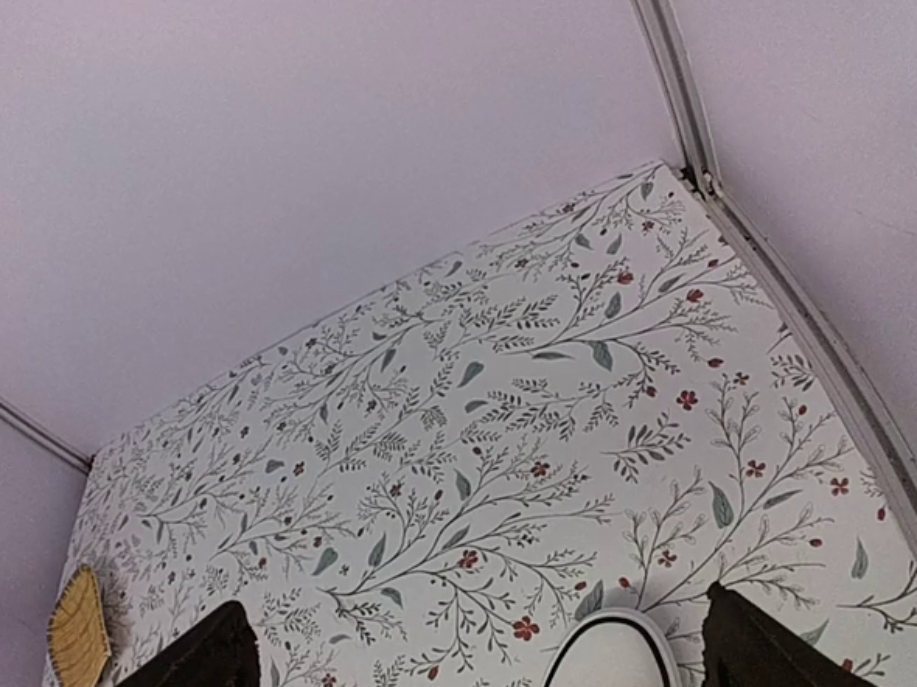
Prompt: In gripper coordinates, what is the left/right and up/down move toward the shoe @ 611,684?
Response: right: 7.7 cm, down: 18.4 cm

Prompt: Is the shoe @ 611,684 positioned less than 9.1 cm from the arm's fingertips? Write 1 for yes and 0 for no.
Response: 0

